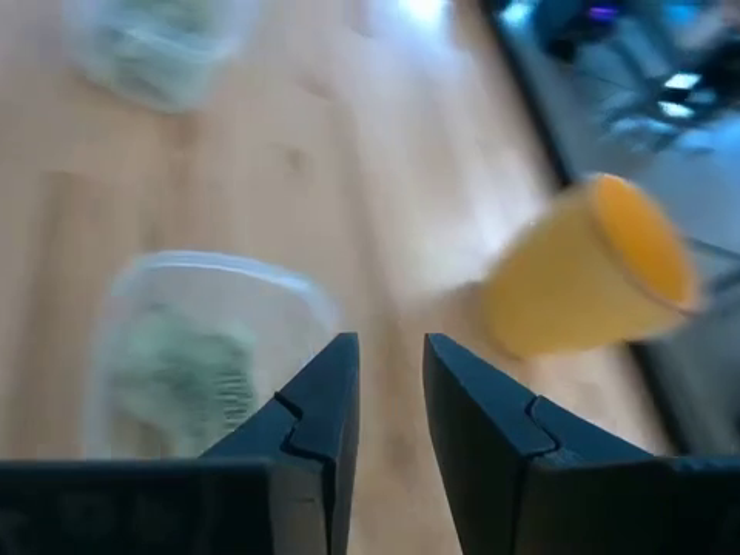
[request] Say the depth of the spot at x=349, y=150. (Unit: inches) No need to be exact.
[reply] 13in.
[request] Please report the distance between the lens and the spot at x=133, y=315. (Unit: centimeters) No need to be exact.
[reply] 17cm.
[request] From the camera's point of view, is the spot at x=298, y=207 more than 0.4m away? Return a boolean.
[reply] False
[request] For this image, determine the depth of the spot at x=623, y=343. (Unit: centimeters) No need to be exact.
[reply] 41cm.
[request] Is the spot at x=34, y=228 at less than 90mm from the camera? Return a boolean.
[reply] False
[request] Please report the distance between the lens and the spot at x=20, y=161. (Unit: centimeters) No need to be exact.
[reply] 21cm.
